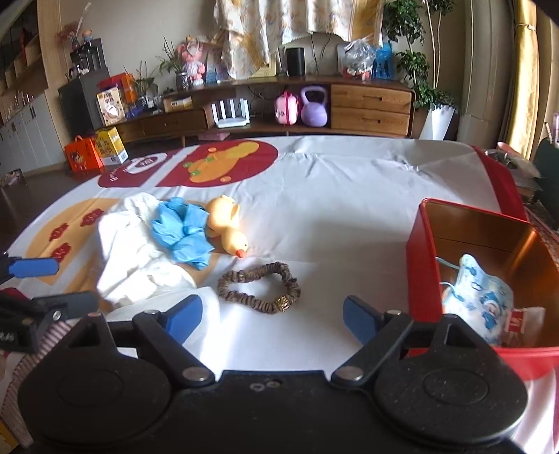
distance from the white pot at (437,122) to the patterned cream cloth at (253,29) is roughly 1.3 m
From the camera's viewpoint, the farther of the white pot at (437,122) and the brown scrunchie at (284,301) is the white pot.
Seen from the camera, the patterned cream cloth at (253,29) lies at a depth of 1.3 m.
